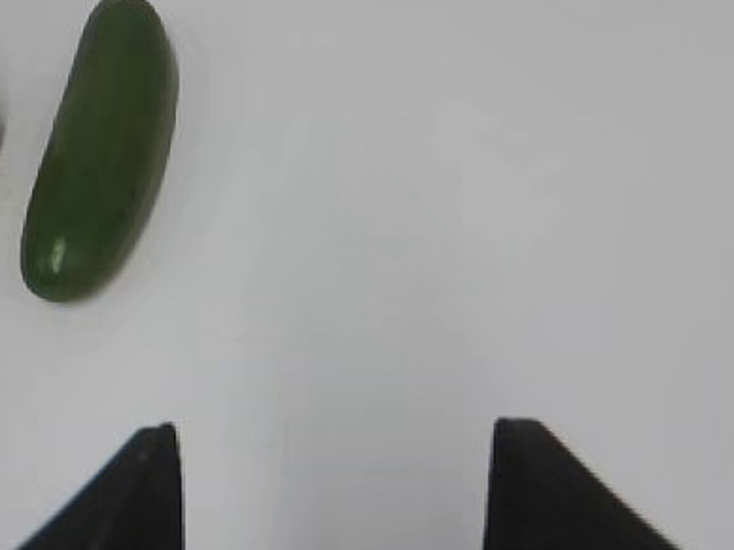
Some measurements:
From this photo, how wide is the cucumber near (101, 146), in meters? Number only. 0.053
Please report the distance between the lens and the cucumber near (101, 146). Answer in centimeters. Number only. 41.1
